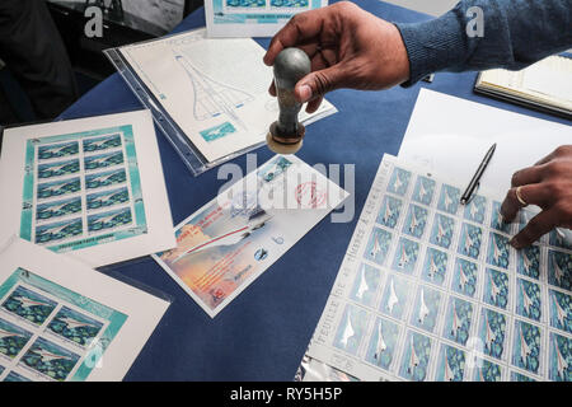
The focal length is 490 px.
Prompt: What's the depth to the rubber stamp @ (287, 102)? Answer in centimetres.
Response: Approximately 54.8 cm.

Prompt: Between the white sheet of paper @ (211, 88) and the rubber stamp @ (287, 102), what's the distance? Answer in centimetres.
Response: Approximately 18.9 cm.

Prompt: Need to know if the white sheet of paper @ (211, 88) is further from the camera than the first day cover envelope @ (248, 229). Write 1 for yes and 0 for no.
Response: 1

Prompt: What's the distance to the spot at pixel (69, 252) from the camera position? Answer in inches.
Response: Approximately 20.4 in.

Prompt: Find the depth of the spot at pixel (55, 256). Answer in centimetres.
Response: Approximately 51.3 cm.

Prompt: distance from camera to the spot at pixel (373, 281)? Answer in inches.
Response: Approximately 20.6 in.

